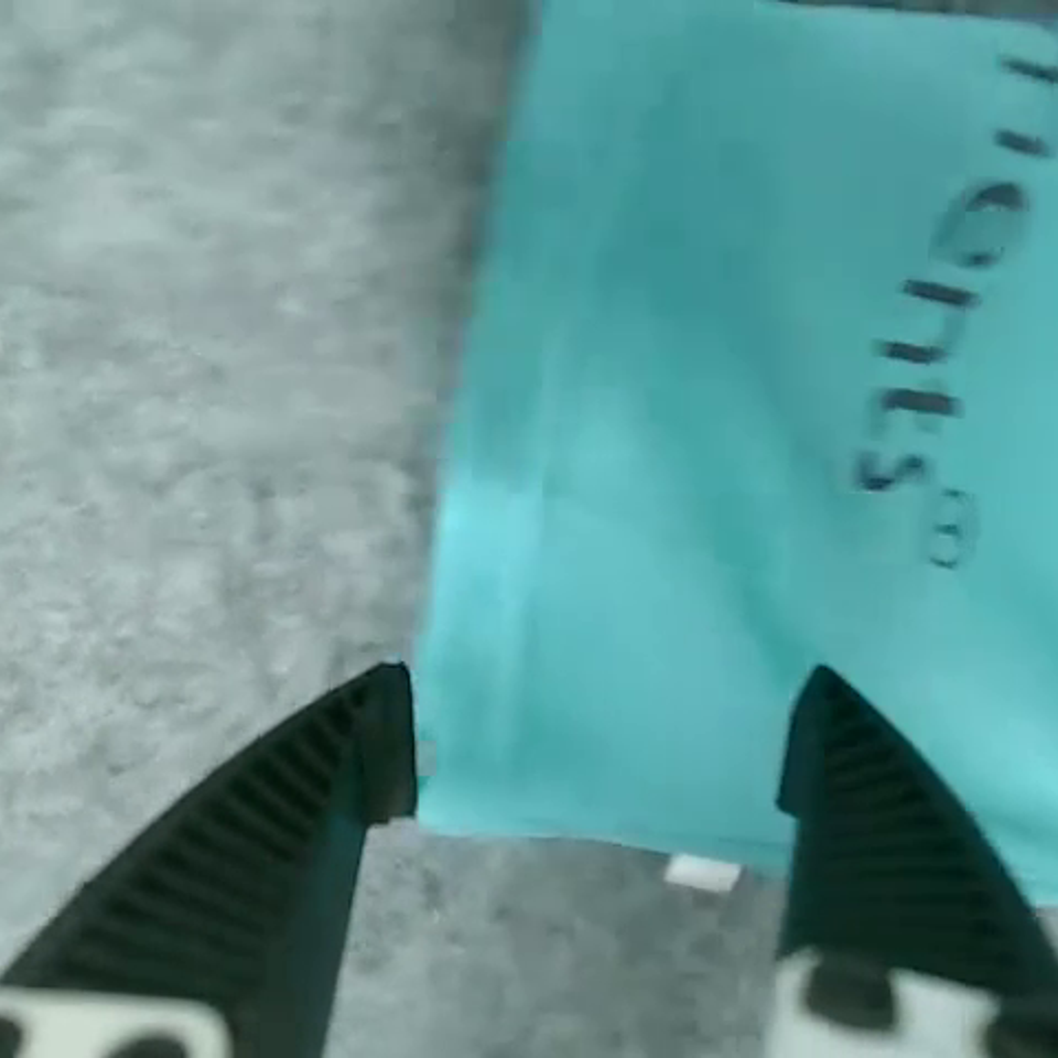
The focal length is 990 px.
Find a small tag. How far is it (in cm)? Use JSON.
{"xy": [704, 876], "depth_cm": 20.4}
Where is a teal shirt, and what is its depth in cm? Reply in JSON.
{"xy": [759, 397], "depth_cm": 15.6}
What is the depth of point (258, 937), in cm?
8.6
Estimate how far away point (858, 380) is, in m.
0.152
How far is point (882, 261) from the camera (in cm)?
14.7
